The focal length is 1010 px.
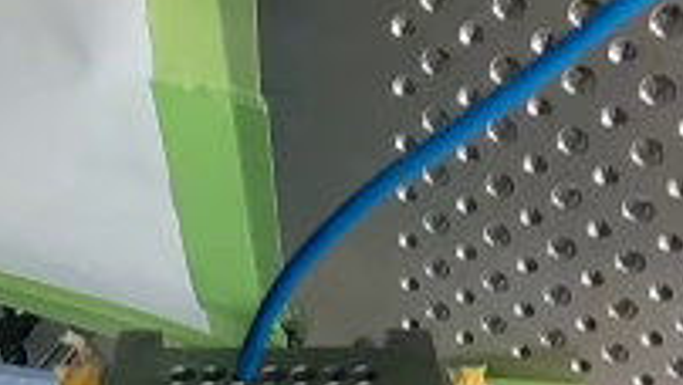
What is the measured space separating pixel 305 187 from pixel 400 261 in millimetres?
42

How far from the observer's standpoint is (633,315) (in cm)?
32.9

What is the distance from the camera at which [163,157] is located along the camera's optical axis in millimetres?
368

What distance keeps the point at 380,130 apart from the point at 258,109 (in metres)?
0.04

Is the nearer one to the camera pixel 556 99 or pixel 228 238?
pixel 556 99

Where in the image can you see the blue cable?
[478,116]

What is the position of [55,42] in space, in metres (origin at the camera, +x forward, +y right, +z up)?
(0.357, -0.101, 0.053)

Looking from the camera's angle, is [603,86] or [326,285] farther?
[326,285]

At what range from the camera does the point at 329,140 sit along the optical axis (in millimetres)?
333

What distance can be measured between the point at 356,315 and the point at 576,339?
0.264ft

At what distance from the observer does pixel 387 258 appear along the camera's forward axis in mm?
355

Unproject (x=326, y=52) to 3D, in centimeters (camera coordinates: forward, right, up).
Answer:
(31.3, -0.5, 4.2)

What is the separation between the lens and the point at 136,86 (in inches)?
13.85

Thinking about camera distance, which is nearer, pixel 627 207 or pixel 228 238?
pixel 627 207

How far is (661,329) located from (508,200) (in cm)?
6.4

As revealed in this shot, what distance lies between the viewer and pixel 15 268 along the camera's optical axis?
1.496 feet

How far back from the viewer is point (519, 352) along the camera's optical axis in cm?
36.0

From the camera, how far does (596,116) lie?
29.1 cm
